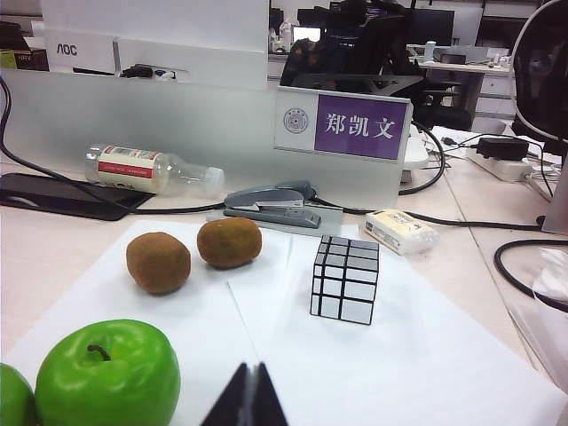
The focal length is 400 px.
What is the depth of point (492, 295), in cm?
43.2
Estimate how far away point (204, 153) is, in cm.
63.6
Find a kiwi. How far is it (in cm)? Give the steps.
Position in the image: (158, 261)
Edge pixels: (127, 265), (190, 259)
Span in the image = √((190 − 127)² + (265 − 259)²) = 63 px
Real span ≈ 6.0 cm
Distance = focal length × real span ÷ span in the image = 400 × 6.0 ÷ 63 = 38.1 cm
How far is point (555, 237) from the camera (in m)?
0.571
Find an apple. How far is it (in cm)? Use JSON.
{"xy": [111, 373], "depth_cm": 22.4}
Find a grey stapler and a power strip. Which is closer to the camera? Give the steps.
Grey stapler: pixel (277, 203), depth ≈ 54.9 cm
Power strip: pixel (509, 170), depth ≈ 77.6 cm
Compare the depths: 54.9 < 77.6
Closer to the camera: grey stapler
